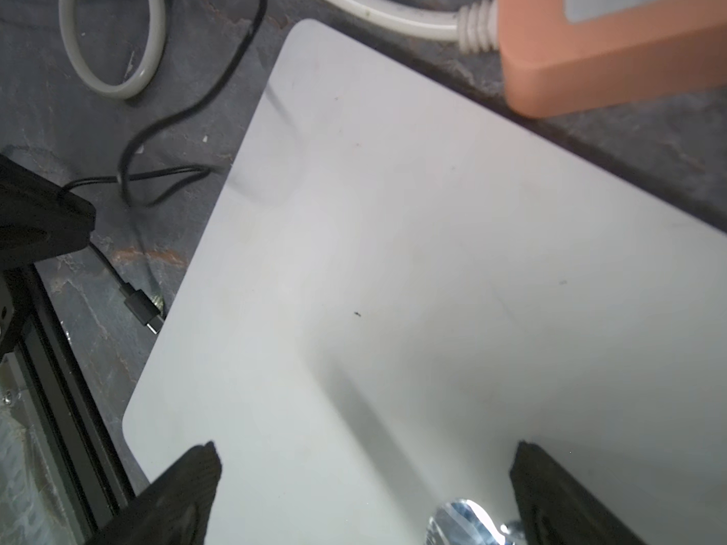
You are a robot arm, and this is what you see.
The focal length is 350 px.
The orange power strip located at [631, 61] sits 3.0 inches from the camera.
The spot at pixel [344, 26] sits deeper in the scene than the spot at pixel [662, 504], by 2.1 inches.
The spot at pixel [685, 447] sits 3.2 inches from the camera.
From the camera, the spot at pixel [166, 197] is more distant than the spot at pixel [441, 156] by 3.2 inches.
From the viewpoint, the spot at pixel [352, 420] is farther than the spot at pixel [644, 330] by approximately 1.4 inches.
